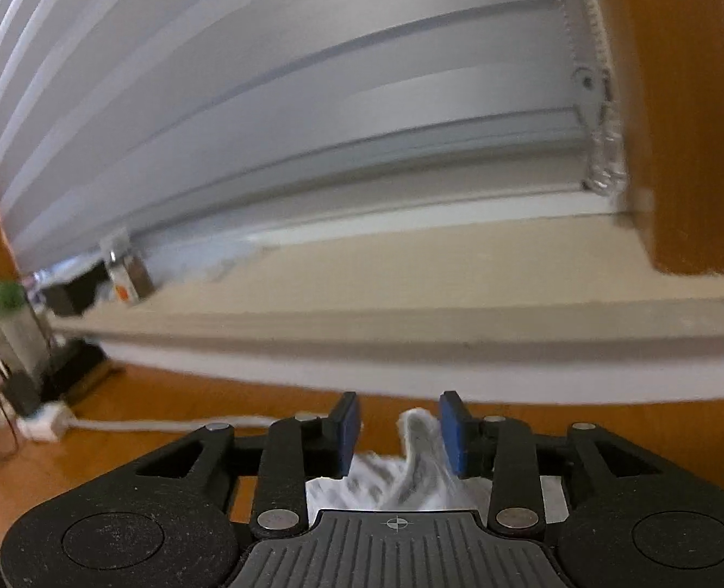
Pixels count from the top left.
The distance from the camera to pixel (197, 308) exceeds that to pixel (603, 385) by 0.10 meters.
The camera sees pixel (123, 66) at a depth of 0.35 meters.
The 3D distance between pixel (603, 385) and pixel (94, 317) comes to 0.57 meters.
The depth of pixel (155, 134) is 0.39 meters.
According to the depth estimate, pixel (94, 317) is 0.46 meters from the camera.
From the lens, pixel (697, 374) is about 0.20 meters away.
